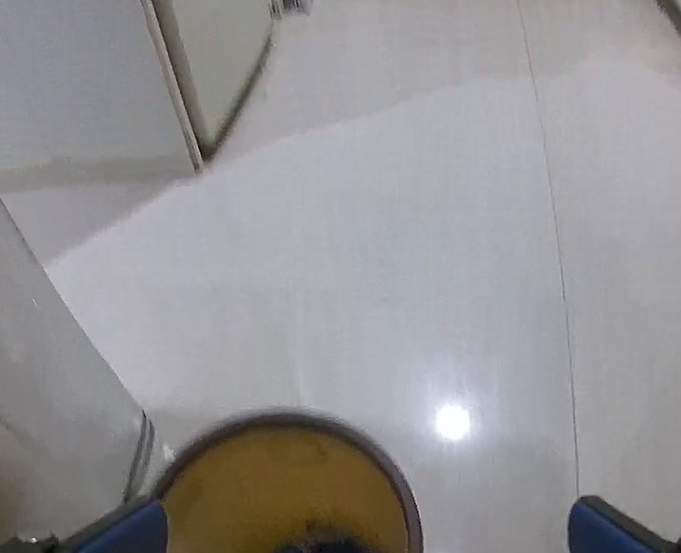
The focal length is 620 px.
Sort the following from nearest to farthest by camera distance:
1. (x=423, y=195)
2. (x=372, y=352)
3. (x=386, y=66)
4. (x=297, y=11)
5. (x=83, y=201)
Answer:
(x=372, y=352)
(x=423, y=195)
(x=83, y=201)
(x=386, y=66)
(x=297, y=11)

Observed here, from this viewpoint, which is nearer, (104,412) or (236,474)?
(236,474)

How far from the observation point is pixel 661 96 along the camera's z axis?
4.123 ft

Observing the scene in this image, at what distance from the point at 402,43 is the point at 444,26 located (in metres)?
0.148

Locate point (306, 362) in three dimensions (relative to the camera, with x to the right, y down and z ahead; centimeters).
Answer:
(-5.1, 12.6, 90.8)

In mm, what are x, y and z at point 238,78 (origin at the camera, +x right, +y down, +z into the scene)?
(-230, -449, 1342)

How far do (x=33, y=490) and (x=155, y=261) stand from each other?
1.897 ft

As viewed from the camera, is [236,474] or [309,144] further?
[309,144]

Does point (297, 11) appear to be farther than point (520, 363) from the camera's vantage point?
Yes

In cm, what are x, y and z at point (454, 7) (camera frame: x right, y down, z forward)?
(30.3, -75.4, 160.0)

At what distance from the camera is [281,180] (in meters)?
1.182

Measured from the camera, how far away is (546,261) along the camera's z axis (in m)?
0.976

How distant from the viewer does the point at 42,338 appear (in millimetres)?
597

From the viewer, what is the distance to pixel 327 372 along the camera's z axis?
892mm

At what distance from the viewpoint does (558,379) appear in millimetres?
836

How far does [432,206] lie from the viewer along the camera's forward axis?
42.77 inches

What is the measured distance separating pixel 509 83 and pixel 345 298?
69.3 centimetres

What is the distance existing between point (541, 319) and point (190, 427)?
0.544 meters

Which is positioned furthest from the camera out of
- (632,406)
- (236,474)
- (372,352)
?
(372,352)

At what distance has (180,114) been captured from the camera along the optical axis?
3.722 feet

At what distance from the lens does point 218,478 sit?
1.930ft

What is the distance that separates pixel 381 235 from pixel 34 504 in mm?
697

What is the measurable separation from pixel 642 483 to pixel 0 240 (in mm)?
807
